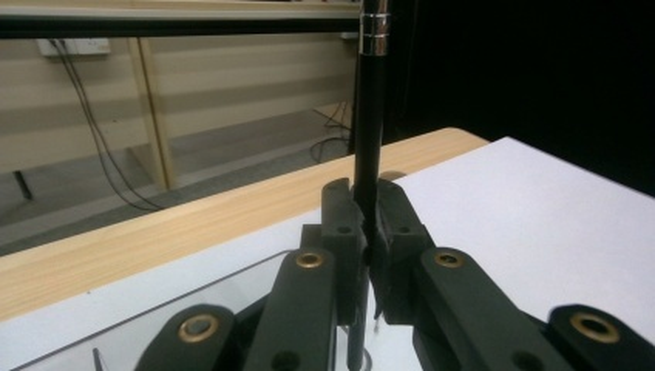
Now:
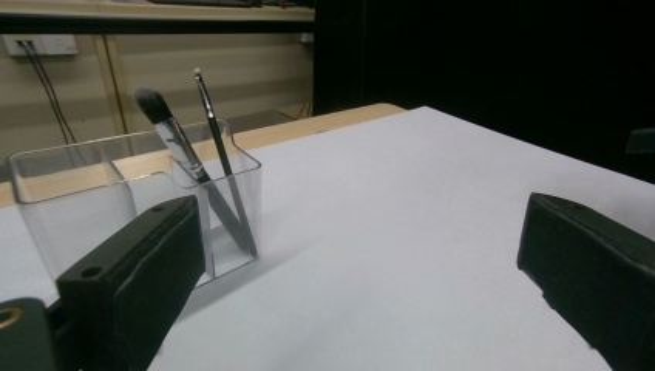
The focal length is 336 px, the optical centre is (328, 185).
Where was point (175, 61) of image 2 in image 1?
[209, 59]
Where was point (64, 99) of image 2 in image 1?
[95, 100]
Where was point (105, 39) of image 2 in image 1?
[139, 37]
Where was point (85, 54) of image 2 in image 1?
[118, 53]
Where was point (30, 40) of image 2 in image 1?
[63, 40]
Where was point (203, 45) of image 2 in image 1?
[239, 42]
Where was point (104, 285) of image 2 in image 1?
on the gripper
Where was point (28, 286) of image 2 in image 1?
out of view
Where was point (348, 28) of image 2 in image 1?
[397, 26]
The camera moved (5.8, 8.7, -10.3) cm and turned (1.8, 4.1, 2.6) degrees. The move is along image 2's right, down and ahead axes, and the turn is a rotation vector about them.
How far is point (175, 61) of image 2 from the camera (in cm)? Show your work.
Match in image 1: (209, 59)
Lens distortion: small
Without the rotation = (209, 59) rotated by (-1.8, -4.1, -2.6) degrees = (177, 74)
Disparity in y = 74 - 61 = 13 px
Pixels from centre = 74 - 185 = -111 px
Depth = (focal length × move down - pixels from centre × move ahead) / disparity = (336 × 8.7 - (-111) × (-10.3)) / 13 = (2923.2 - 1143.3) / 13 = 1779.9 / 13 = 136.9 cm
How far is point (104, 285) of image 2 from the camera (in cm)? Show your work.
Match in image 1: it moves with the camera, so can't triangulate
Depth ≈ 5.5 cm
